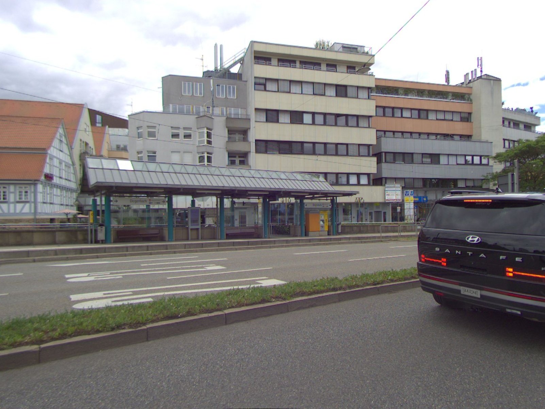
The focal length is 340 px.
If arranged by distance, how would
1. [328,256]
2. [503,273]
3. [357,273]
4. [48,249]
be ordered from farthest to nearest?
[48,249], [328,256], [357,273], [503,273]

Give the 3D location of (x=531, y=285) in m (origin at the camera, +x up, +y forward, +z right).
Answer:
(-0.79, 3.51, 2.66)

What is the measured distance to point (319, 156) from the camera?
145ft

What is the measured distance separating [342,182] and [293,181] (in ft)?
63.8

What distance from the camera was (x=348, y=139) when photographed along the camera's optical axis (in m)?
45.5

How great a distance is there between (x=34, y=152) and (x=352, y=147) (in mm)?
36391

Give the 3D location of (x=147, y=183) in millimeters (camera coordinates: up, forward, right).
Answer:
(1049, 17652, -6661)

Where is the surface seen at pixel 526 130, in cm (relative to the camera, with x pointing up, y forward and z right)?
(1403, 6795, 5029)

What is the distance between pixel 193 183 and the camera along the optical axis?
21.7 meters

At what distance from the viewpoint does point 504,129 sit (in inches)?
2501

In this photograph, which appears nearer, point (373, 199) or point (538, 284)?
point (538, 284)

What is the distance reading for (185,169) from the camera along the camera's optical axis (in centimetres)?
2258

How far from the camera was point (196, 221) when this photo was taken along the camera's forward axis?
71.3 ft

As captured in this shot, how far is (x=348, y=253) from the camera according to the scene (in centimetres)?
1308

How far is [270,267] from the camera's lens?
9.43 meters

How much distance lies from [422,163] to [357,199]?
57.5 feet

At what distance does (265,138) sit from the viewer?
42.3 m

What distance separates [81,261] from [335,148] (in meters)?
38.1

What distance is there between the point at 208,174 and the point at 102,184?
8.01m

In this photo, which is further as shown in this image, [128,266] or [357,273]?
[128,266]

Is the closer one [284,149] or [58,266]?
[58,266]

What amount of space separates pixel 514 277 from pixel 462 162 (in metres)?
60.5

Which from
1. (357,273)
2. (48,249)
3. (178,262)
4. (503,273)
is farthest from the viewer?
(48,249)
